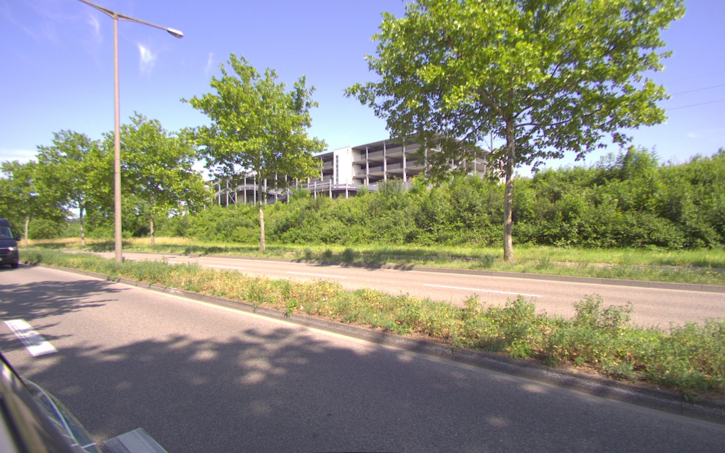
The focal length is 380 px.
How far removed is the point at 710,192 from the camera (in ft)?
68.0

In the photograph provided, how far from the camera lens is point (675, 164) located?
77.5 feet

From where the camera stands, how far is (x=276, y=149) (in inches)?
903

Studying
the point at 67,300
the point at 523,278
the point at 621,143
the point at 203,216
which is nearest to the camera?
the point at 67,300

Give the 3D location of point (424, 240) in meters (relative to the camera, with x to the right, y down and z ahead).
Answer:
(5.13, 1.10, 28.56)

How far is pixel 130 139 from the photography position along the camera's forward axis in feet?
102

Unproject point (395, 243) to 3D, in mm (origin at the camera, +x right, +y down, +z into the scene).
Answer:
(3074, 1438, 30353)

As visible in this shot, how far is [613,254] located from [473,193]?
49.7 ft

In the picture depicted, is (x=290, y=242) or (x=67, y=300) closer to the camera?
(x=67, y=300)

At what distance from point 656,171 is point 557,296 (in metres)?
23.7

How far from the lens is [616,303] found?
7.43m

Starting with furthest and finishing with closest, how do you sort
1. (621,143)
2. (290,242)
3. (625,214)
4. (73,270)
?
(290,242)
(625,214)
(73,270)
(621,143)

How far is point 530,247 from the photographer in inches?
872

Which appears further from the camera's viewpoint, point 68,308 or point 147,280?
point 147,280

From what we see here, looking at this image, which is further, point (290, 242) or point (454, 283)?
point (290, 242)

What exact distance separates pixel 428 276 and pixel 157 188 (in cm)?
3005

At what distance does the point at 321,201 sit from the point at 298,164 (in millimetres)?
20866

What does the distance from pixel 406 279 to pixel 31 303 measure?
9.48 m

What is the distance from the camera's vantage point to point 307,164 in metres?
25.4

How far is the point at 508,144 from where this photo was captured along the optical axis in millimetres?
13899

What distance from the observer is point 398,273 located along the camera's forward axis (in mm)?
13521

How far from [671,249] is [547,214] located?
7024 millimetres

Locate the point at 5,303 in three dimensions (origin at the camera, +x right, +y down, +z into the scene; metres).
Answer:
(-8.15, 1.76, 8.73)
